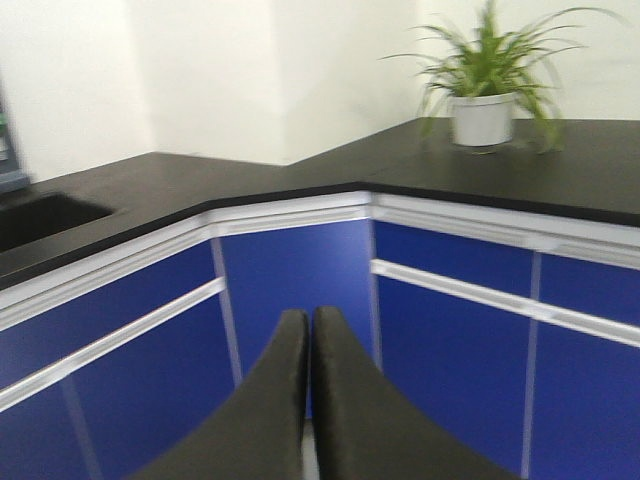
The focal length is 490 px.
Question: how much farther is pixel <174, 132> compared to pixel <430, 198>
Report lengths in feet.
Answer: 2.1ft

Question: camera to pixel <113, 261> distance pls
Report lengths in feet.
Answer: 3.4ft

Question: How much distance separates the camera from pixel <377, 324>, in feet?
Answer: 4.2ft

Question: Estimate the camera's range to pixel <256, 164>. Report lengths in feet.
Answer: 4.6ft

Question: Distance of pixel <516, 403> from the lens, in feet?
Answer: 3.6ft

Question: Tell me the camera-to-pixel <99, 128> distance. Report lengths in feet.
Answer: 5.5ft

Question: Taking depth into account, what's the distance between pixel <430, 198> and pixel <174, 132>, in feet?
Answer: 3.2ft

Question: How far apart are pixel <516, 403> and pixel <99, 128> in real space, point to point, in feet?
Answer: 4.9ft

